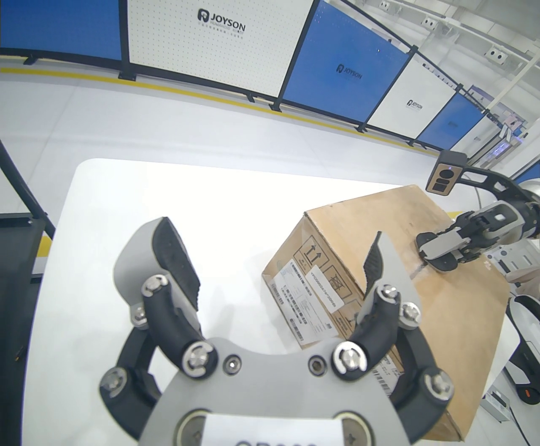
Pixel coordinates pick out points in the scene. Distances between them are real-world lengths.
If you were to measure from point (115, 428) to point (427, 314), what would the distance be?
33.4 centimetres

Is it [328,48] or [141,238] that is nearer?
[141,238]

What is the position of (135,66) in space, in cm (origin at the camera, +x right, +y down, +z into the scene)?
(-124.6, -139.8, 168.3)

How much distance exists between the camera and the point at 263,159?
5.547ft

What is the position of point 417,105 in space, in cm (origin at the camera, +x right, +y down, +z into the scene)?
(228.1, -188.7, 308.3)

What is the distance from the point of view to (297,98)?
2434mm

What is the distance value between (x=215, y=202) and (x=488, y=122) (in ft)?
20.616

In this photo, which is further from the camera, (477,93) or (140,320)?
(477,93)

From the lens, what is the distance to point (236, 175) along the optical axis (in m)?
0.461

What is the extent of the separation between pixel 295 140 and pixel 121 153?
1564 mm

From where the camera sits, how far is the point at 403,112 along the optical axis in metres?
3.112

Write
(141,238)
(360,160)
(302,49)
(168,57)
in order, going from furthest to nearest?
(360,160) > (302,49) > (168,57) > (141,238)

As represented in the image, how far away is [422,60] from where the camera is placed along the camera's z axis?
2464 millimetres

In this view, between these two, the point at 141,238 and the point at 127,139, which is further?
the point at 127,139

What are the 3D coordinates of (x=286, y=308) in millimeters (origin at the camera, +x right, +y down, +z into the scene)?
(17, 126, 297)

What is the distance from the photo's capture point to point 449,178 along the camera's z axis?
0.284m

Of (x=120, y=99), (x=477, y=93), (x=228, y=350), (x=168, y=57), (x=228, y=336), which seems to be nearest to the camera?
(x=228, y=350)

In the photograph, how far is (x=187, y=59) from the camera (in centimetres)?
178.1

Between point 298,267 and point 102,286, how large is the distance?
251 millimetres

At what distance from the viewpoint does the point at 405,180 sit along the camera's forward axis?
8.446ft

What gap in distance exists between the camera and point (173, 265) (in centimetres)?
8.9

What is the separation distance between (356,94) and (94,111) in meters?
2.837

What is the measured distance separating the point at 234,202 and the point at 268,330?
0.802 feet
